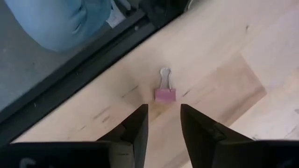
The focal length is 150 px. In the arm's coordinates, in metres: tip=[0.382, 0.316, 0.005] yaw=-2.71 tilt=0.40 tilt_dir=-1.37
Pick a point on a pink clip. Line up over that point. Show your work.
Pink clip: pixel (164, 91)
Spot straight below the gripper: (165, 108)
Error right in the image ≈ -0.001 m
Error up in the image ≈ 0.013 m
Image right, in the arm's axes = (cos(yaw), sin(yaw)) = (cos(-2.71), sin(-2.71)) = (-0.908, -0.418)
Image up, in the arm's axes = (-sin(yaw), cos(yaw)) = (0.418, -0.908)
Move = error right × image right + error up × image up = -0.001 × (-0.908, -0.418) + 0.013 × (0.418, -0.908) = (0.006, -0.011) m
Target = tip + move = (0.382, 0.316) + (0.006, -0.011) = (0.388, 0.305) m
Distance to move = √(0.006² + (-0.011)²) = 0.013 m
Lined up already (within 0.02 m)? 0.013 < 0.02, so yes
